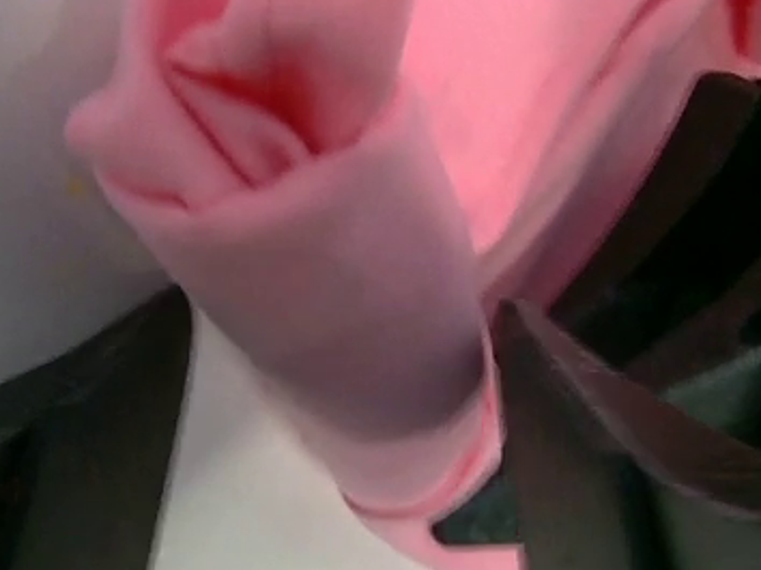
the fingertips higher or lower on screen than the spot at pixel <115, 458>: higher
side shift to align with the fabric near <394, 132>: right by 0.009 metres
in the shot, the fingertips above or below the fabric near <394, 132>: below
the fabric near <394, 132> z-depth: 0.117 metres
